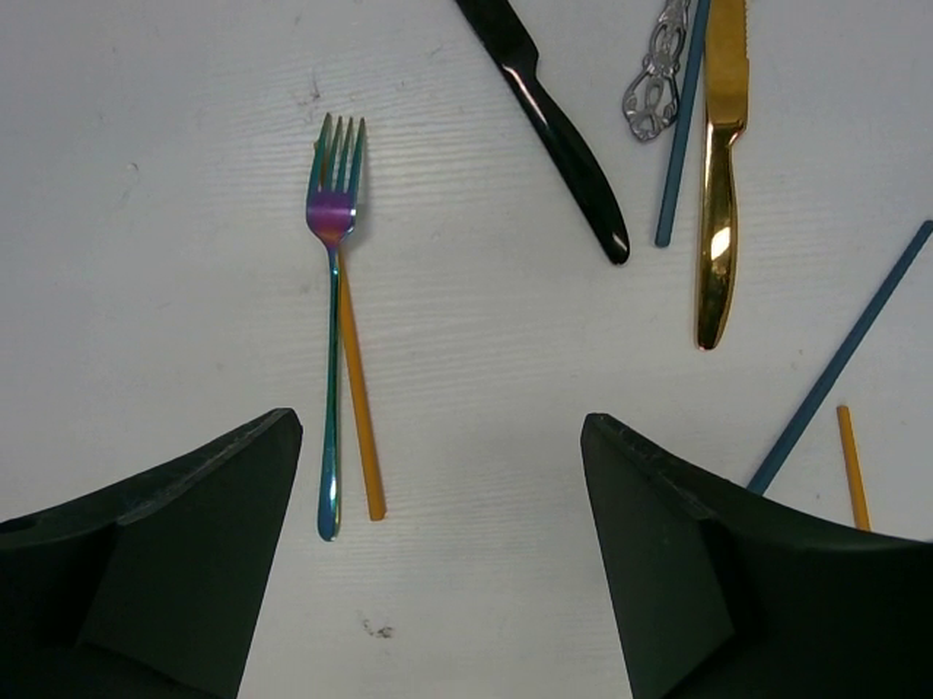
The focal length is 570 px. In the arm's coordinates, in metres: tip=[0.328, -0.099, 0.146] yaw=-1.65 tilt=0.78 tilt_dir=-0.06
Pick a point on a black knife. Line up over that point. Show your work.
Black knife: pixel (497, 25)
Where the gripper would land: (454, 367)
Error right in the picture ≈ 0.020 m
Error up in the picture ≈ 0.156 m
Picture right, in the arm's axes = (cos(yaw), sin(yaw)) = (cos(-1.65), sin(-1.65)) = (-0.079, -0.997)
Picture up, in the arm's axes = (-sin(yaw), cos(yaw)) = (0.997, -0.079)
Move = error right × picture right + error up × picture up = 0.020 × (-0.079, -0.997) + 0.156 × (0.997, -0.079) = (0.154, -0.032) m
New position = tip + move = (0.328, -0.099) + (0.154, -0.032) = (0.482, -0.131) m
Length of the move = √(0.154² + (-0.032)²) = 0.157 m
Lined up to begin with (within 0.02 m)? 0.157 ≥ 0.02, so no
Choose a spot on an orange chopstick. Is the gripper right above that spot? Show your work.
Orange chopstick: pixel (347, 324)
Where the gripper would land: (454, 367)
Error right in the picture ≈ -0.052 m
Error up in the picture ≈ 0.021 m
Picture right, in the arm's axes = (cos(yaw), sin(yaw)) = (cos(-1.65), sin(-1.65)) = (-0.079, -0.997)
Picture up, in the arm's axes = (-sin(yaw), cos(yaw)) = (0.997, -0.079)
Move = error right × picture right + error up × picture up = -0.052 × (-0.079, -0.997) + 0.021 × (0.997, -0.079) = (0.025, 0.050) m
New position = tip + move = (0.328, -0.099) + (0.025, 0.050) = (0.353, -0.049) m
Length of the move = √(0.025² + 0.050²) = 0.056 m
Lined up (within 0.02 m)? 0.056 ≥ 0.02, so no
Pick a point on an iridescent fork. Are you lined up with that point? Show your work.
Iridescent fork: pixel (328, 211)
Where the gripper would land: (454, 367)
Error right in the picture ≈ -0.057 m
Error up in the picture ≈ 0.073 m
Picture right, in the arm's axes = (cos(yaw), sin(yaw)) = (cos(-1.65), sin(-1.65)) = (-0.079, -0.997)
Picture up, in the arm's axes = (-sin(yaw), cos(yaw)) = (0.997, -0.079)
Move = error right × picture right + error up × picture up = -0.057 × (-0.079, -0.997) + 0.073 × (0.997, -0.079) = (0.077, 0.051) m
New position = tip + move = (0.328, -0.099) + (0.077, 0.051) = (0.405, -0.048) m
Length of the move = √(0.077² + 0.051²) = 0.092 m
Lined up (within 0.02 m)? 0.092 ≥ 0.02, so no
